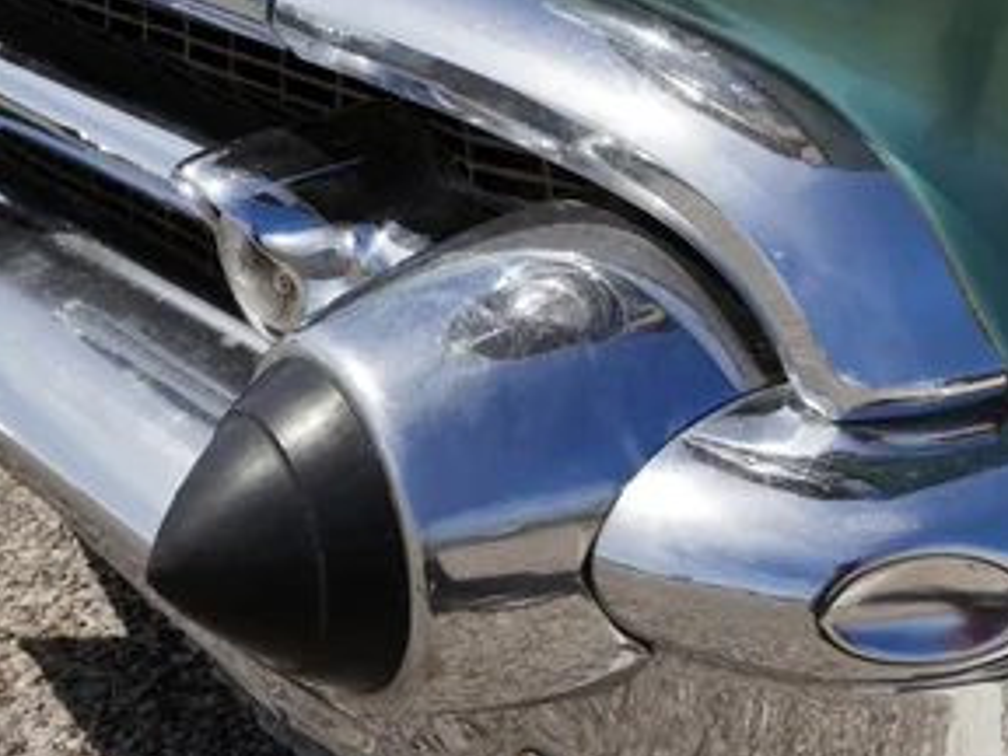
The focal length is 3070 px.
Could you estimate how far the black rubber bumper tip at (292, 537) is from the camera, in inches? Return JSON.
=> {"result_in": 38.7}
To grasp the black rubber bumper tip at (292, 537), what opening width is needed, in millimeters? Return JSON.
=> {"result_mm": 100}
